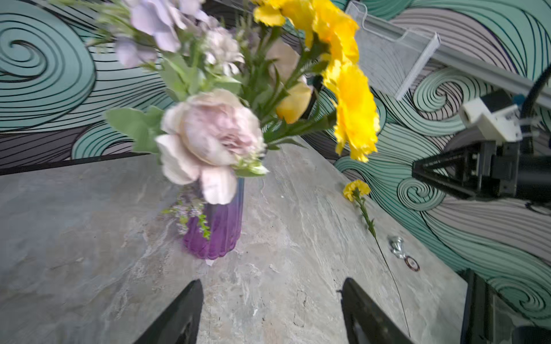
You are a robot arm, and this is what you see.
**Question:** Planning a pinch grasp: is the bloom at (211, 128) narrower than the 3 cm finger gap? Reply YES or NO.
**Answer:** NO

